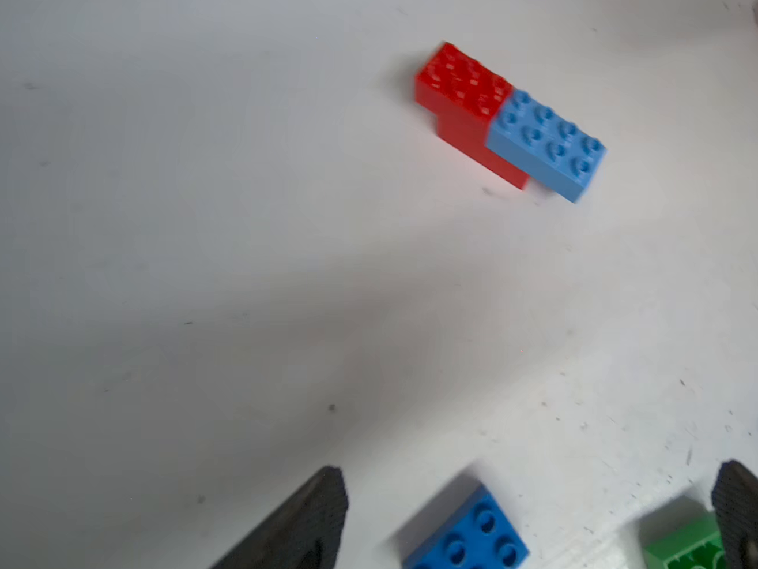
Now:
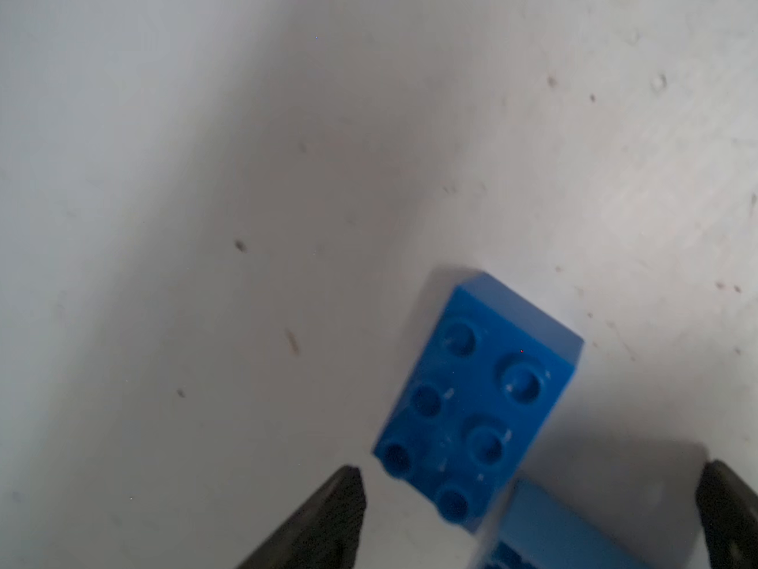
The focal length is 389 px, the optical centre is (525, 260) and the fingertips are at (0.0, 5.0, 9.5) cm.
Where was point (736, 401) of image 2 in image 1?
out of view
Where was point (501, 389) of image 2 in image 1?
[498, 554]
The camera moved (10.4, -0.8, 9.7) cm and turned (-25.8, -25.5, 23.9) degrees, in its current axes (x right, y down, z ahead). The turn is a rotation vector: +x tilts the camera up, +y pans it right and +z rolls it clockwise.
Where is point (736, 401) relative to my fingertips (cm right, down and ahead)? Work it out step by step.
In image 1: out of view, so can't triangulate
Depth ≈ 9.3 cm
Right of the camera ≈ 5.1 cm
Down from the camera ≈ 3.2 cm
Offset = (right, down, depth) − fingertips = (5.1, 3.2, 9.3) − (0.0, 5.0, 9.5) = (5.1, -1.8, -0.2) cm
Would closing now pinch that exact spot? no
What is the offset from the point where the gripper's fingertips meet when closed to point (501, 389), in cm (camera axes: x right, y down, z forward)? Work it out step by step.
In image 1: (498, 554)
Lens distortion: small
With the camera's turn undone = (498, 554) rotated by (25.8, 25.5, -23.9) degrees = (746, 311)
Disparity in x = 746 − 501 = 245 px
Pixels from centre = 746 − 525 = 221 px
Depth = (focal length × move right − pixels from centre × move ahead) / disparity = (389 × 10.4 − 221 × 9.7) / 245 = (4045.6 − 2143.7) / 245 = 1901.9 / 245 = 7.8 cm
Right of the camera ≈ -0.5 cm
Down from the camera ≈ 2.4 cm
Offset = (right, down, depth) − fingertips = (-0.5, 2.4, 7.8) − (0.0, 5.0, 9.5) = (-0.5, -2.6, -1.7) cm
Would closing now pinch that exact spot? no
